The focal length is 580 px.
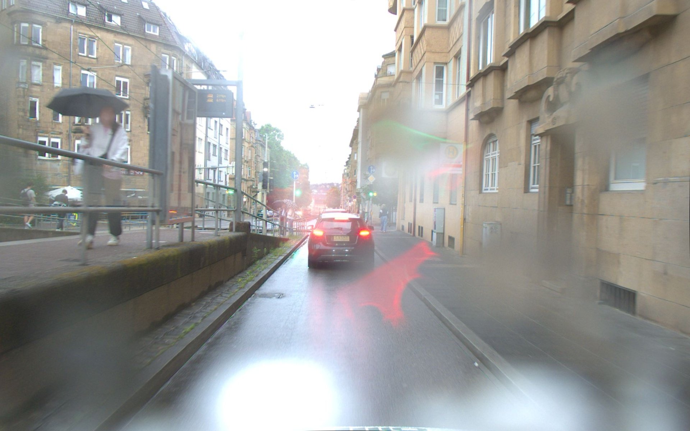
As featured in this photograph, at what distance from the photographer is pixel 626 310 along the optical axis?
8716mm

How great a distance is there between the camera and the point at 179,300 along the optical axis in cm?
737

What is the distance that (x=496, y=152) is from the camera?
16.6 m

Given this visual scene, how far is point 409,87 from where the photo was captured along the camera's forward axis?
31.3 m

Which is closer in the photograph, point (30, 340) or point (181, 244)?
point (30, 340)

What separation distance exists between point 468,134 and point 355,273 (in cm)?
732

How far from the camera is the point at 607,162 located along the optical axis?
9534 mm

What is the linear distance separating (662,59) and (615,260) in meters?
2.96

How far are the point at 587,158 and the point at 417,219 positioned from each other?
70.6 feet

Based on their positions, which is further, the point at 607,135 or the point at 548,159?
the point at 548,159

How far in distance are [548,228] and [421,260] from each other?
605cm

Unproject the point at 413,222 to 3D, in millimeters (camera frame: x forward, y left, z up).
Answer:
(32416, -3513, -575)

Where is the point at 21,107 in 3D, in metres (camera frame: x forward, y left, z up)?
(54.43, 30.92, 9.32)

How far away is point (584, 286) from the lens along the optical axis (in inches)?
379

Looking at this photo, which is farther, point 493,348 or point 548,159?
point 548,159

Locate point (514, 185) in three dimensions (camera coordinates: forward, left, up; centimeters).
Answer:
(1422, -403, 62)

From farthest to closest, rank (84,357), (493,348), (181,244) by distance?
(181,244), (493,348), (84,357)

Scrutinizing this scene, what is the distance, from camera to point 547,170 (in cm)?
1151

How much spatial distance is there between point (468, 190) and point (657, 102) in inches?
447

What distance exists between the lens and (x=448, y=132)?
75.7 feet

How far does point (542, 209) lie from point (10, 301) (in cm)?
1025

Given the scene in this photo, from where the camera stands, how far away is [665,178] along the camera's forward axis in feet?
25.4

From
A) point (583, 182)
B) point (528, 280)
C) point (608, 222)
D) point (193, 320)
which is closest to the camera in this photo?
point (193, 320)
